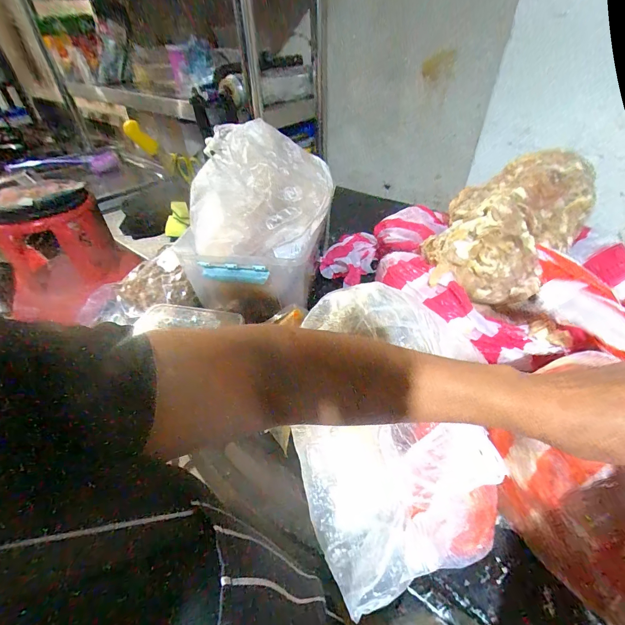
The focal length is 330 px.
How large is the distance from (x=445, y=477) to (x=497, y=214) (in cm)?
31.8

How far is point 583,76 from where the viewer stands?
668mm

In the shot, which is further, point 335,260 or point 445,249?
point 335,260

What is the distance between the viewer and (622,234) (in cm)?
78.8

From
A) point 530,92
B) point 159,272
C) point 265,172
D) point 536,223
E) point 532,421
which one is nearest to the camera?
point 532,421

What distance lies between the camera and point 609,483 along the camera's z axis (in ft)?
0.840

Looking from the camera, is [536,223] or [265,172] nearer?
[536,223]

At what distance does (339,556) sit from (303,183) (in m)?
0.493

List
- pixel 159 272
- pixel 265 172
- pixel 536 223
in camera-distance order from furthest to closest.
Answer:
1. pixel 159 272
2. pixel 265 172
3. pixel 536 223

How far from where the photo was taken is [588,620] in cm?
29.4

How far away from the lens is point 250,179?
475 mm

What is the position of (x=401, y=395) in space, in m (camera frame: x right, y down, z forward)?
(0.072, 0.068, 0.272)

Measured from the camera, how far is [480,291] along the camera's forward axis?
0.424 m

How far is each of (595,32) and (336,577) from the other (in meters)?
0.969

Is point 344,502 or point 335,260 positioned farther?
point 335,260

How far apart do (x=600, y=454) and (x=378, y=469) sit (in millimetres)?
173

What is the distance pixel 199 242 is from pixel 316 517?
40.9cm

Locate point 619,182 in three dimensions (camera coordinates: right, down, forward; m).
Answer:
(0.678, -0.286, 0.739)

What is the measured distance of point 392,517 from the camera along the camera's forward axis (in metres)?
0.308

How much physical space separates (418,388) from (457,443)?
99 millimetres

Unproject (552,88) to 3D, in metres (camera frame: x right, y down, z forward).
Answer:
(0.505, -0.471, 0.705)

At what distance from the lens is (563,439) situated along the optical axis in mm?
239

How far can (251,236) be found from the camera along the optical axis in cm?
49.8
